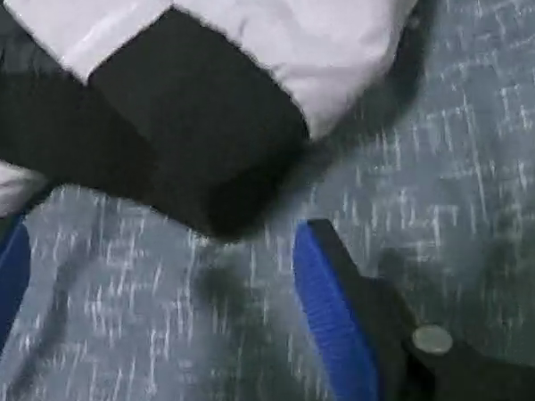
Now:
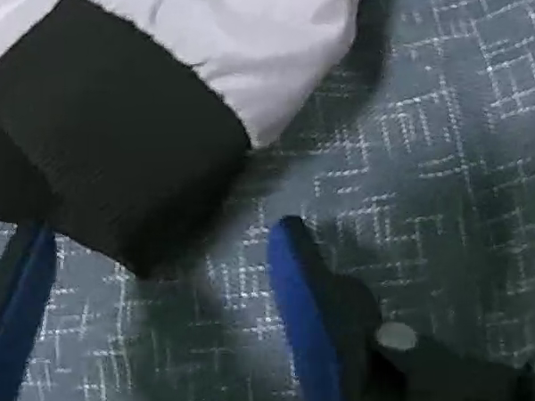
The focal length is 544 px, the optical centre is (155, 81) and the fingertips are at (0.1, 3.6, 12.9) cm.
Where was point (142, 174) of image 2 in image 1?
[224, 153]
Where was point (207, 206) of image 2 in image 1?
[270, 185]
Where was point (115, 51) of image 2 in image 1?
[208, 56]
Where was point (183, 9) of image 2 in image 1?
[264, 27]
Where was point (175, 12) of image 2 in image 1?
[258, 29]
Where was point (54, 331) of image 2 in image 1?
[130, 286]
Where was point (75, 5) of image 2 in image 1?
[176, 18]
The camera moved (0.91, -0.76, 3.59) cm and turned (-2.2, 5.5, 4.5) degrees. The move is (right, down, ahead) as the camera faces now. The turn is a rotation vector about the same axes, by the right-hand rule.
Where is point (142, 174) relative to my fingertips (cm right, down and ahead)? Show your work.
In image 1: (224, 153)
Lens distortion: small
Without the rotation = (224, 153) rotated by (2.2, -5.5, -4.5) degrees = (176, 128)
Shift in y = 128 - 174 = -46 px
Pixels from centre = 128 - 81 = 47 px
Depth = (focal length * move down - pixels from centre * move ahead) / shift = (544 * (-0.76) - 47 * 3.59) / (-46) = (-413.44 - 168.73) / (-46) = -582.17 / (-46) = 12.7 cm
Right of the camera = (x - centre x) * depth / focal length = (142 - 155) * 12.7 / 544 = -0.3 cm
Down from the camera = (y - centre y) * depth / focal length = (174 - 81) * 12.7 / 544 = 2.2 cm
Offset = (right, down, depth) - fingertips = (-0.3, 2.2, 12.7) - (0.1, 3.6, 12.9) = (-0.4, -1.4, -0.2) cm
Between the fingers? maybe
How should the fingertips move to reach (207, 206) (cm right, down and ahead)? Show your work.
In image 1: (270, 185)
Lens distortion: small
Without the rotation = (270, 185) rotated by (2.2, -5.5, -4.5) degrees = (223, 155)
Shift in y = 155 - 206 = -51 px
Pixels from centre = 155 - 81 = 74 px
Depth = (focal length * move down - pixels from centre * move ahead) / shift = (544 * (-0.76) - 74 * 3.59) / (-51) = (-413.44 - 265.66) / (-51) = -679.1 / (-51) = 13.3 cm
Right of the camera = (x - centre x) * depth / focal length = (207 - 155) * 13.3 / 544 = 1.3 cm
Down from the camera = (y - centre y) * depth / focal length = (206 - 81) * 13.3 / 544 = 3.1 cm
Offset = (right, down, depth) - fingertips = (1.3, 3.1, 13.3) - (0.1, 3.6, 12.9) = (1.2, -0.5, 0.4) cm
Between the fingers? yes
